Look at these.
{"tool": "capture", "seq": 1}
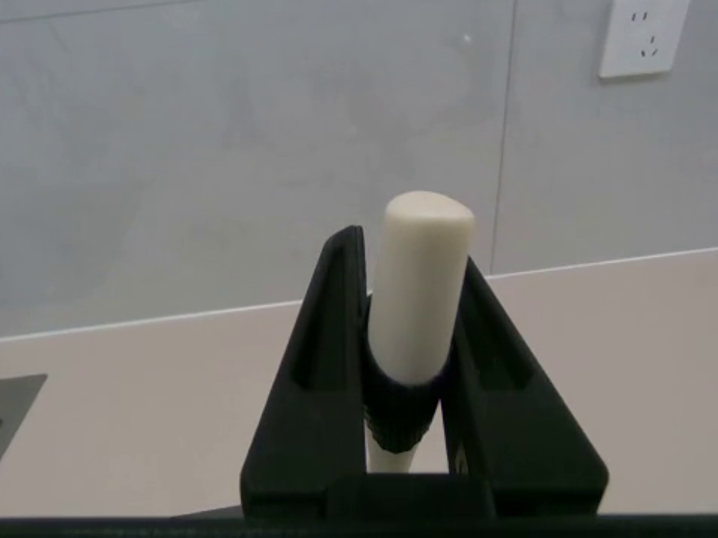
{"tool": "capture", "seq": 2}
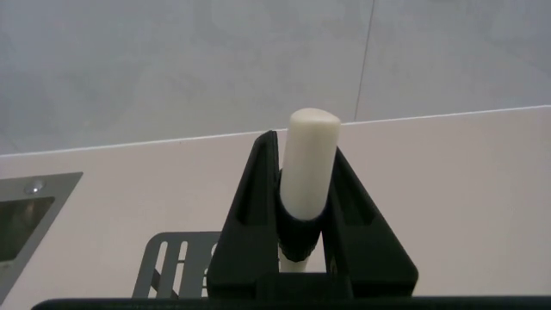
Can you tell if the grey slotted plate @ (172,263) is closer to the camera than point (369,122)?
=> Yes.
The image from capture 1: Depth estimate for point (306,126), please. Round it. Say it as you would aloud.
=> Twenty inches.
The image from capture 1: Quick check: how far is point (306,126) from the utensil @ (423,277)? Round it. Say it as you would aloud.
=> Eighteen inches.
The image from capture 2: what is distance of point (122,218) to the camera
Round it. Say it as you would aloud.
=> Eighteen inches.
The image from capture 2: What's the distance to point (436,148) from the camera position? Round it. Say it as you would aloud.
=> Twenty-one inches.
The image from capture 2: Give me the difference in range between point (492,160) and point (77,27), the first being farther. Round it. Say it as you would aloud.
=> Three inches.
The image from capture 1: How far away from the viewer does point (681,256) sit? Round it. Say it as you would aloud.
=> Twenty-six inches.
